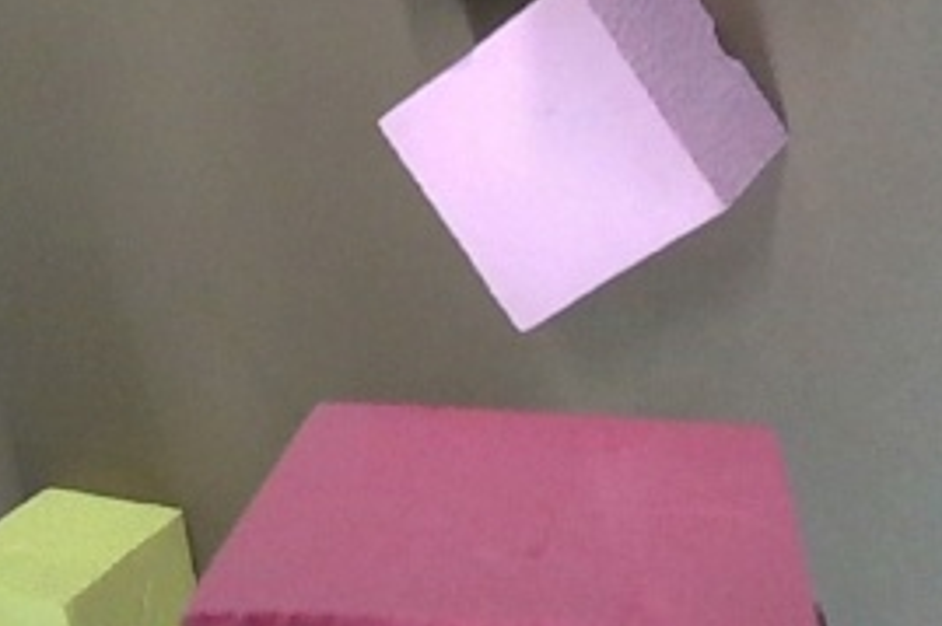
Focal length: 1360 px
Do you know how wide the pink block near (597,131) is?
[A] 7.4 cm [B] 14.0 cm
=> A
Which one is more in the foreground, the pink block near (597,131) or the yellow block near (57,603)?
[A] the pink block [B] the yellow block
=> A
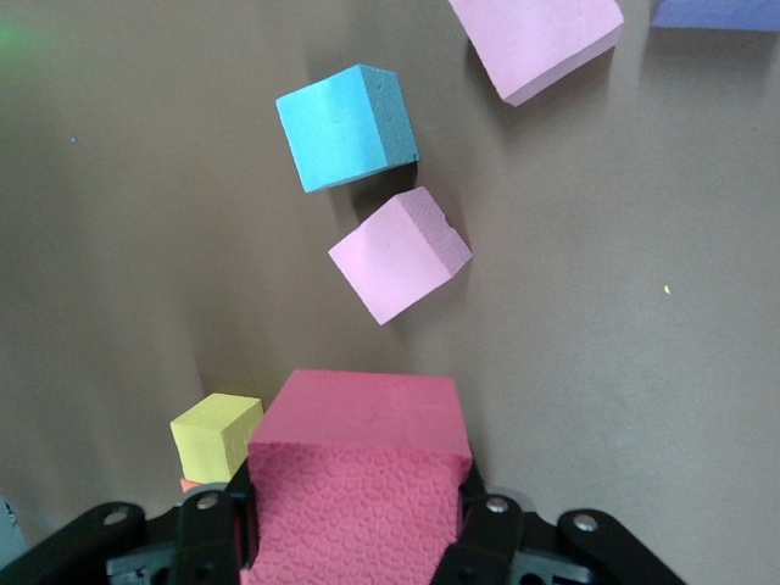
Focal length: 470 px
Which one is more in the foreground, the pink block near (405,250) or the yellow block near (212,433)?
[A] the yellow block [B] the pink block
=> B
